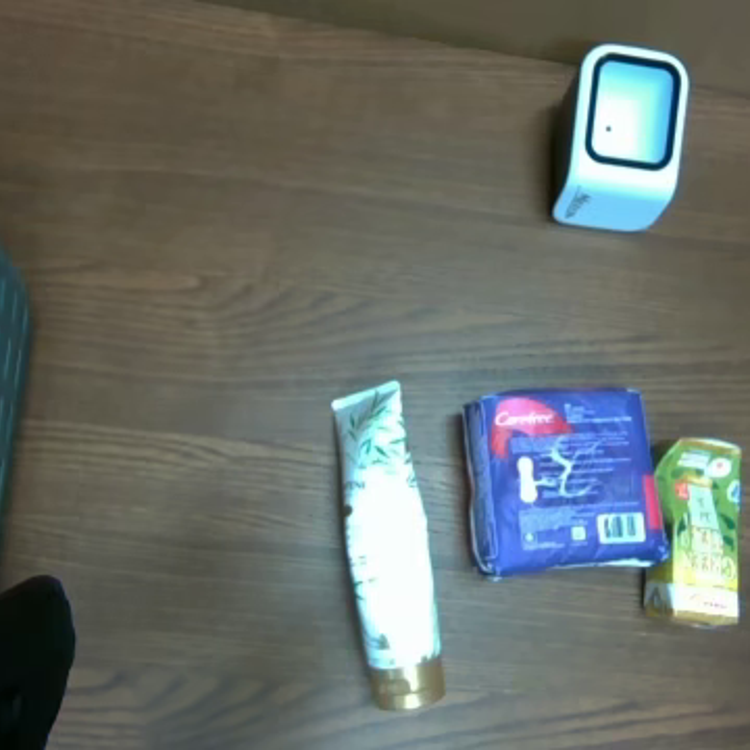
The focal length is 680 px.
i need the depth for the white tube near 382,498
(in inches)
17.7 in
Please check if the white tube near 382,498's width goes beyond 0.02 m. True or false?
true
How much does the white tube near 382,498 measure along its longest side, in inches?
8.2 in
